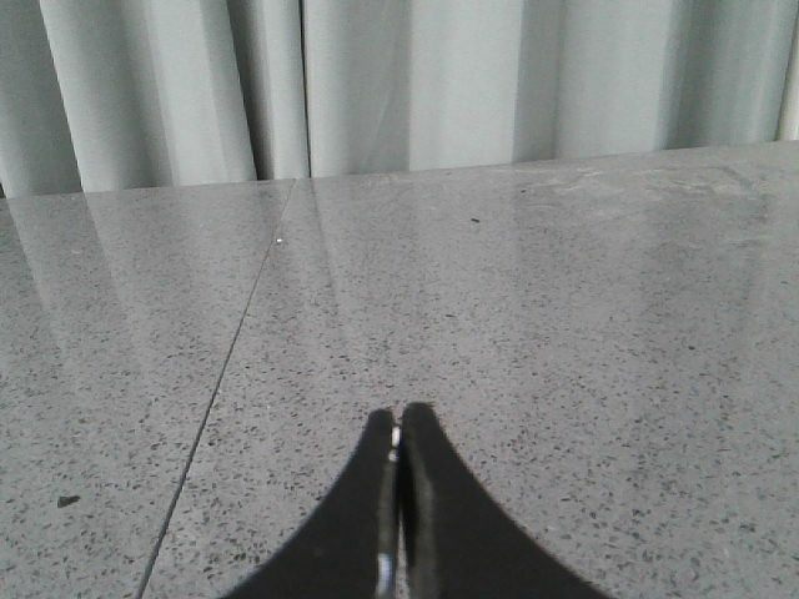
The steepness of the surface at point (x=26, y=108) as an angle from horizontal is 90°.
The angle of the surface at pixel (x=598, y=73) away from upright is 2°.
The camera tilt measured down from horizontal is 25°.
